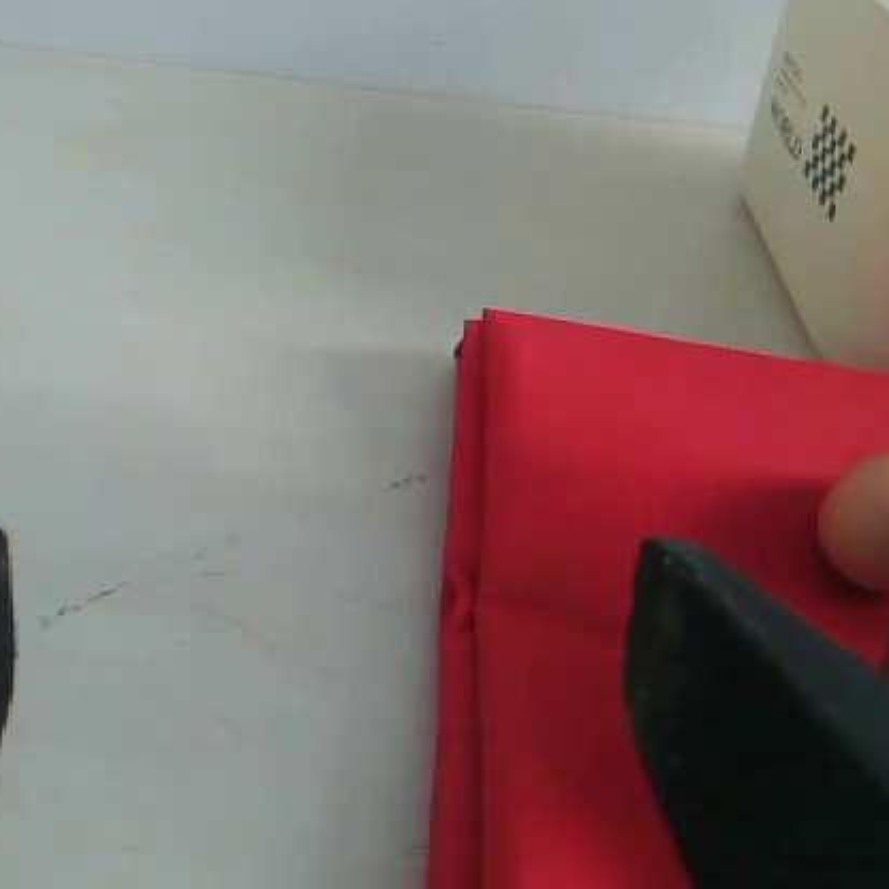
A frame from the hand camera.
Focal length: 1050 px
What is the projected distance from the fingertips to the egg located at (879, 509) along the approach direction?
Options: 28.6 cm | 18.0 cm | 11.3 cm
18.0 cm
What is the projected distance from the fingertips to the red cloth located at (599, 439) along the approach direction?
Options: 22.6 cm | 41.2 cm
22.6 cm
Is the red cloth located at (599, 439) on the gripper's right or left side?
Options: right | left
right
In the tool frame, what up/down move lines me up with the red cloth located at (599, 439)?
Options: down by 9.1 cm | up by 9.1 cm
down by 9.1 cm
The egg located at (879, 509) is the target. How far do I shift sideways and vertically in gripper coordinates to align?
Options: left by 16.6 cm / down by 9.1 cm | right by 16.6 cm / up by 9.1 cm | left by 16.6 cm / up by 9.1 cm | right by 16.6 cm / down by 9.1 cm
right by 16.6 cm / down by 9.1 cm
